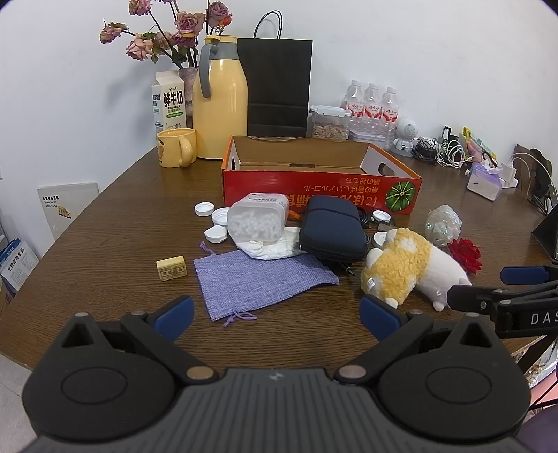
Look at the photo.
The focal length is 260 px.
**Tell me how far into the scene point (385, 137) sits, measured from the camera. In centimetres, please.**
79 centimetres from the camera.

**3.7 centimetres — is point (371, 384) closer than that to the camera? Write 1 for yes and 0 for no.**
0

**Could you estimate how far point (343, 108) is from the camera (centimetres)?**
About 77 centimetres.

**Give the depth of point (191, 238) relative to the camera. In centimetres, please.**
The depth is 34 centimetres.

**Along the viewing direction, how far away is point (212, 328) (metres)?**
Somewhere near 0.22 metres.

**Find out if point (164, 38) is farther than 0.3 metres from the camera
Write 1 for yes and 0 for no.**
1

